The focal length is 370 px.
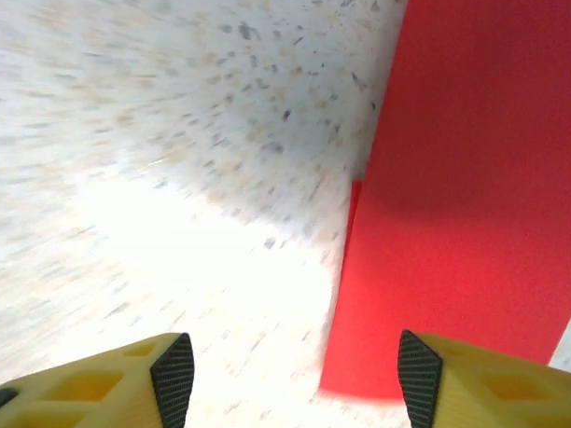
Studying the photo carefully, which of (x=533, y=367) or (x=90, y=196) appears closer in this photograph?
(x=533, y=367)

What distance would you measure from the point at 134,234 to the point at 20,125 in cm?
5.4

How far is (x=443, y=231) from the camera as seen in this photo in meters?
0.13

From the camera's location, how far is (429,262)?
0.14 meters

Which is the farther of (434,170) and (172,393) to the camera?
(434,170)

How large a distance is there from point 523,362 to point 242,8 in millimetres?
119

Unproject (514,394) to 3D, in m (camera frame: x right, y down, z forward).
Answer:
(0.044, 0.035, 0.068)

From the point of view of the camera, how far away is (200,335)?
0.15m

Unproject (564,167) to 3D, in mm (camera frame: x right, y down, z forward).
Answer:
(97, -16, 124)

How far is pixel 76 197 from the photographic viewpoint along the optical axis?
0.14 metres

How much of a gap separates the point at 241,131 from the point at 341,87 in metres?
0.04

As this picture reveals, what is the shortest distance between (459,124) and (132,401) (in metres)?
0.12

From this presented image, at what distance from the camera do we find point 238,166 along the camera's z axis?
0.13 meters

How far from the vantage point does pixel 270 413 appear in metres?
0.17

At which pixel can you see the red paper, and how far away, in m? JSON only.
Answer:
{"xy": [467, 220], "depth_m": 0.132}

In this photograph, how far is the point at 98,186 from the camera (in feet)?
0.44

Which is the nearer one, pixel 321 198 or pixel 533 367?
pixel 533 367

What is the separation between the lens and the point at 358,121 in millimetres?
123
